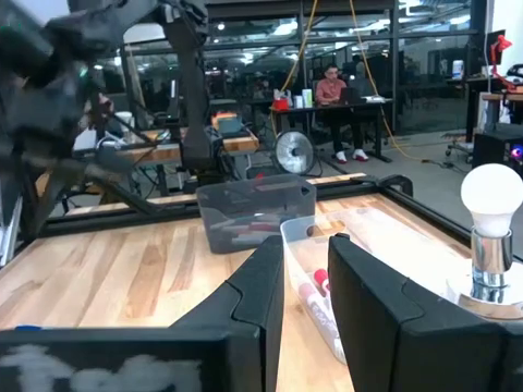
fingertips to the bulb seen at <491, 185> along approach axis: 9.5 inches
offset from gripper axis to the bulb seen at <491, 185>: 8.1 inches to the right; 2.5 inches down
